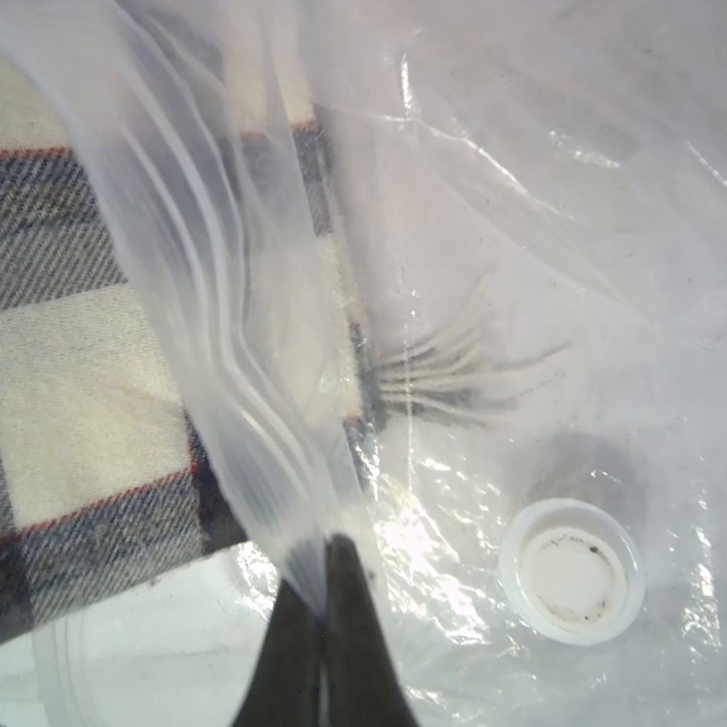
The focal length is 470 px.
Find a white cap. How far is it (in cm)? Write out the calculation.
Pixel: (569, 568)
Opposite edges: (503, 586), (638, 556)
Span in the image = √((638 − 503)² + (586 − 556)²) = 138 px
Actual span ≈ 6.0 cm
Distance from the camera = focal length × actual span ÷ span in the image = 470 × 6.0 ÷ 138 = 20.4 cm
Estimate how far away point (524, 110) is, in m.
0.217
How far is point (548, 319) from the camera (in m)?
0.217
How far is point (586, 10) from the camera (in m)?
0.208
